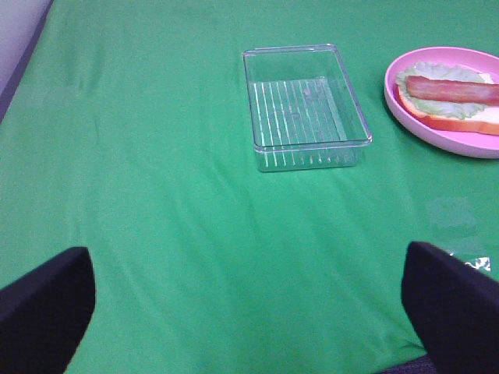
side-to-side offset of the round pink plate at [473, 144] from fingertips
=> 26.6 cm right
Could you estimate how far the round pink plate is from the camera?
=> 45.0 cm
